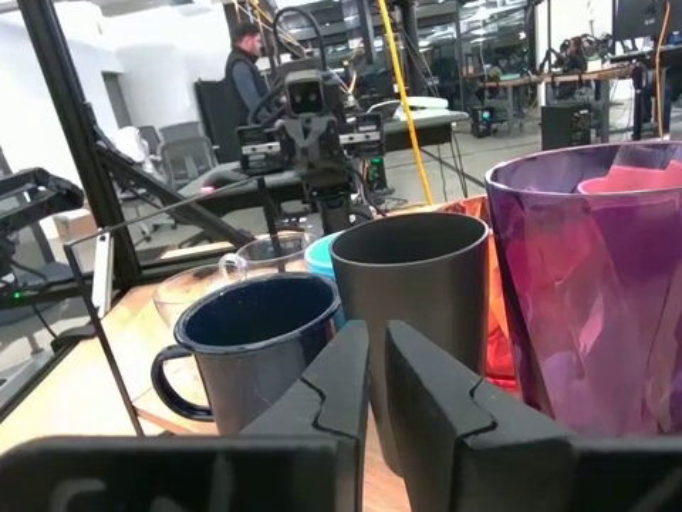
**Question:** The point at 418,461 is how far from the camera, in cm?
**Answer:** Its depth is about 8.3 centimetres.

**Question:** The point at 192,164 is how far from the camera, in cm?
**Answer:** Its depth is about 457.2 centimetres.

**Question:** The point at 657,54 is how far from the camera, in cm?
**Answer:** Its depth is about 413.6 centimetres.

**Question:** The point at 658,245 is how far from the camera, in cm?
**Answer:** Its depth is about 15.7 centimetres.

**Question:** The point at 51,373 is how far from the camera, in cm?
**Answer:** Its depth is about 53.4 centimetres.

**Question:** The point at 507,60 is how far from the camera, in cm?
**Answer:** Its depth is about 542.2 centimetres.

